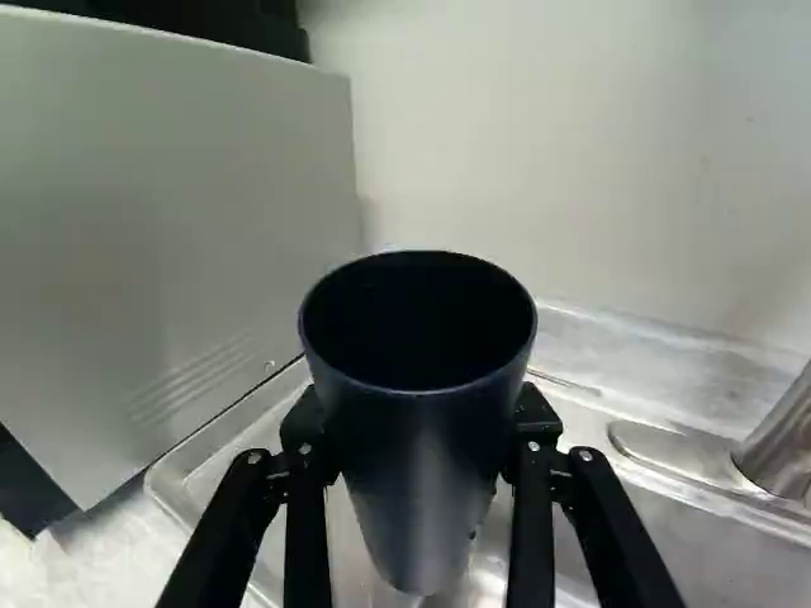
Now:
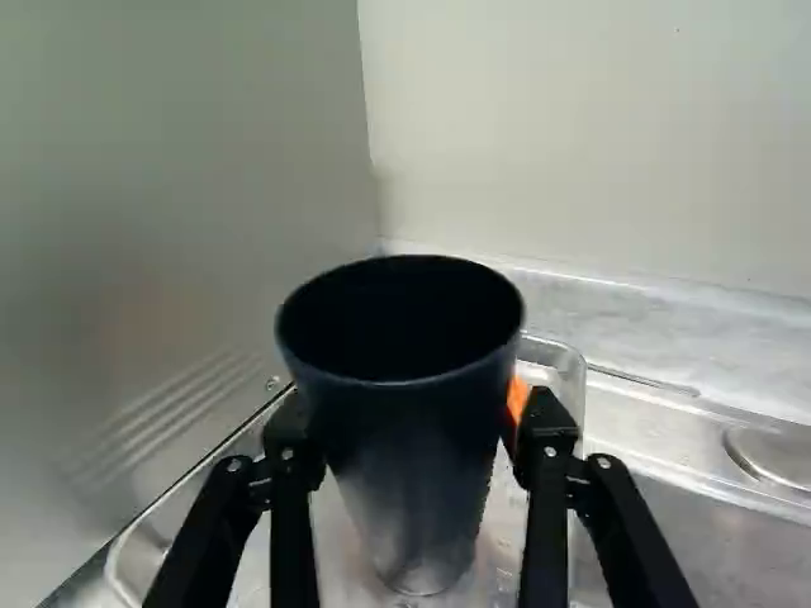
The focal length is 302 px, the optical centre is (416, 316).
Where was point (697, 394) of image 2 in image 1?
[599, 394]
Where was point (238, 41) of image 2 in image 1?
[260, 125]
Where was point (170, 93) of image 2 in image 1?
[214, 164]
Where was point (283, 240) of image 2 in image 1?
[283, 259]
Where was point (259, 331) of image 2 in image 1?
[260, 326]
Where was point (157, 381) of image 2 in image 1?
[188, 357]
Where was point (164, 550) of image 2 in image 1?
[180, 481]
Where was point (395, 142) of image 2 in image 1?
[379, 179]
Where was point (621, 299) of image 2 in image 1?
[545, 317]
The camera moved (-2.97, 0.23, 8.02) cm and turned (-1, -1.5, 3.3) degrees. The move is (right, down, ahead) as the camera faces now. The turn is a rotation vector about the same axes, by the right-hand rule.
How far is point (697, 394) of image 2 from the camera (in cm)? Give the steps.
Match in image 1: (599, 394)
Lens distortion: small
With the camera's turn undone = (599, 394) rotated by (1, 1.5, -3.3) degrees = (613, 379)
Shift in x = 613 - 697 = -84 px
Pixels from centre = 613 - 416 = 197 px
Depth = (focal length * move right - pixels from centre * move ahead) / shift = (302 * (-2.97) - 197 * 8.02) / (-84) = (-896.94 - 1579.94) / (-84) = -2476.88 / (-84) = 29.5 cm
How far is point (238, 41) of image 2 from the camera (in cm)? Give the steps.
Match in image 1: (260, 125)
Lens distortion: too large to triangulate
Estimated depth ≈ 16.7 cm
